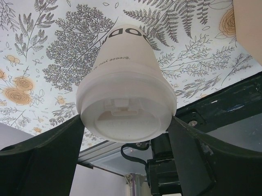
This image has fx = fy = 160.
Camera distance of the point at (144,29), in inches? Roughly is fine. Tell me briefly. Relative to the camera, the point at (144,29) sits at a depth of 8in.
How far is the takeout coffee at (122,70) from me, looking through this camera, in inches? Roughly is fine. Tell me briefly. The z-distance from the camera to the takeout coffee at (122,70) is 4in.
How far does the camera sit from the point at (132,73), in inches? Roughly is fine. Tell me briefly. The z-distance from the camera to the point at (132,73) is 4in.
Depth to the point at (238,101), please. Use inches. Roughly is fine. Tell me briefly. The camera is separated from the point at (238,101) by 12in.
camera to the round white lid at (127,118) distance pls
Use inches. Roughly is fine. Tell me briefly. The distance between the lens and the round white lid at (127,118) is 5in.
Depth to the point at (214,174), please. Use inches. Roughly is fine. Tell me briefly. The point at (214,174) appears at a camera distance of 3in.
